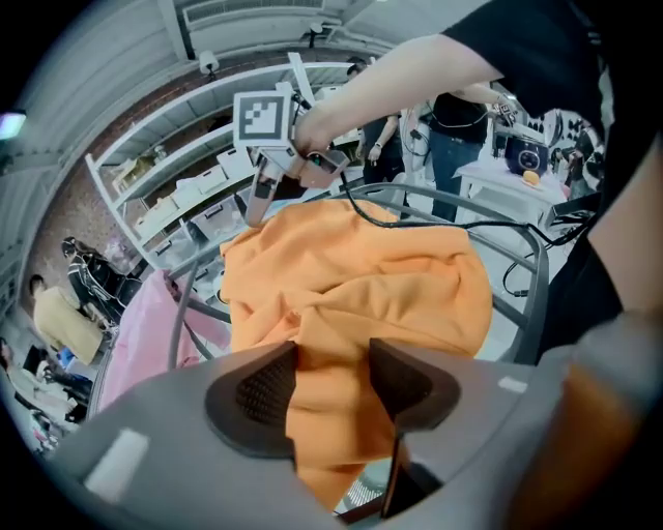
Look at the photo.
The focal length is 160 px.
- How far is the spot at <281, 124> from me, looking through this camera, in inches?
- 5.3 inches
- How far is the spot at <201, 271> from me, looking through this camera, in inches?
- 48.8 inches
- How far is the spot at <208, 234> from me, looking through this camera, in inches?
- 46.0 inches
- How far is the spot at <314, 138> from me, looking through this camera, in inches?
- 6.7 inches
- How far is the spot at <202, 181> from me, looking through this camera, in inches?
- 37.1 inches
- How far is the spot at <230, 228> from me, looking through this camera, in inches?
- 50.3 inches
